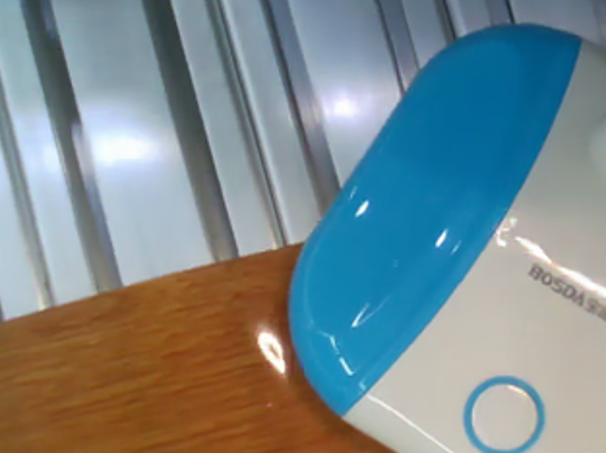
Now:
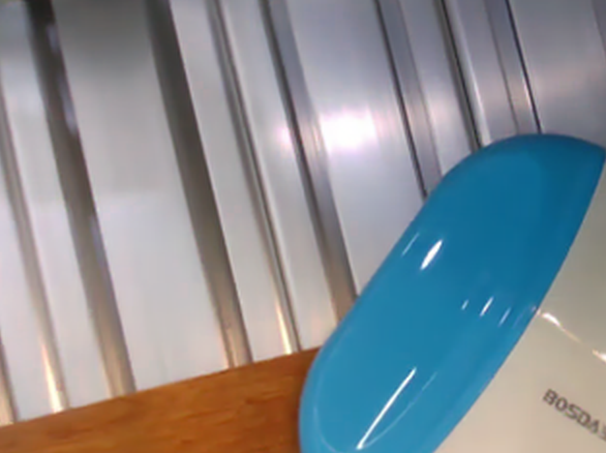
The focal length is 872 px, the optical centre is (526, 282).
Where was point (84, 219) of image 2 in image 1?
[68, 128]
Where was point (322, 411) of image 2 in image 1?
[311, 296]
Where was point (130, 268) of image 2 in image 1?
[112, 170]
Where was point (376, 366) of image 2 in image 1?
[363, 250]
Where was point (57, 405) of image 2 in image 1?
[41, 304]
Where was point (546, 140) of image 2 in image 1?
[521, 29]
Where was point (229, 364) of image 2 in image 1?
[216, 260]
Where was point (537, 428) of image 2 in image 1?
[522, 304]
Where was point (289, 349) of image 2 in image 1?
[275, 245]
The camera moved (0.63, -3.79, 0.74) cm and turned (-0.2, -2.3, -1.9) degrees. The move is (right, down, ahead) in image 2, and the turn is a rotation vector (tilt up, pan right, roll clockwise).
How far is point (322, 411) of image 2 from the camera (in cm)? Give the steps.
In image 1: (311, 296)
Lens distortion: small
With the camera's turn undone = (311, 296) rotated by (0.2, 2.3, 1.9) degrees = (347, 286)
Shift in y = 286 - 411 = -125 px
Pixels from centre = 286 - 282 = 4 px
Depth = (focal length · move down - pixels from centre · move ahead) / shift = (872 · (-3.79) - 4 · 0.74) / (-125) = (-3304.88 - 2.96) / (-125) = -3307.84 / (-125) = 26.5 cm
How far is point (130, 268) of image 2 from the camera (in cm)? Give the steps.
In image 1: (112, 170)
Lens distortion: small
With the camera's turn undone = (112, 170) rotated by (0.2, 2.3, 1.9) degrees = (158, 156)
Shift in y = 156 - 268 = -112 px
Pixels from centre = 156 - 282 = -126 px
Depth = (focal length · move down - pixels from centre · move ahead) / shift = (872 · (-3.79) - (-126) · 0.74) / (-112) = (-3304.88 - (-93.24)) / (-112) = -3211.64 / (-112) = 28.7 cm
